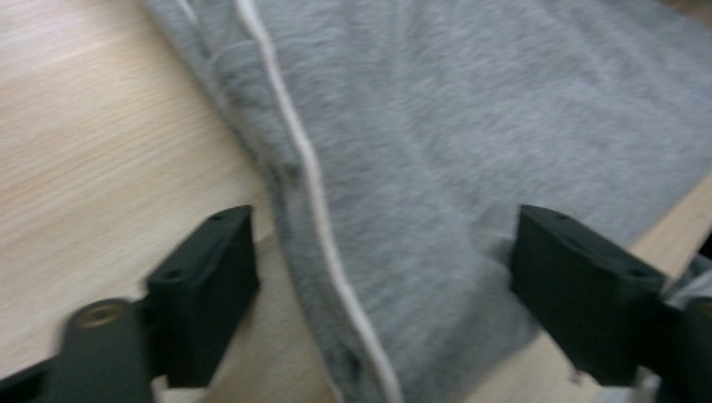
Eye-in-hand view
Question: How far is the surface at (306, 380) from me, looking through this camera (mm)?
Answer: The depth is 88 millimeters.

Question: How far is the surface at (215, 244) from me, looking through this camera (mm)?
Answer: The depth is 73 millimeters.

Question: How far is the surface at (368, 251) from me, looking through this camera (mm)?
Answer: The depth is 92 millimeters.

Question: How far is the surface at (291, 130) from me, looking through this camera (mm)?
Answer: The depth is 101 millimeters.

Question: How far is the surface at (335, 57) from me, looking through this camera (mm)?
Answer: The depth is 127 millimeters.

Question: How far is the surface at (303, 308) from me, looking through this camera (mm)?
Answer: The depth is 88 millimeters.

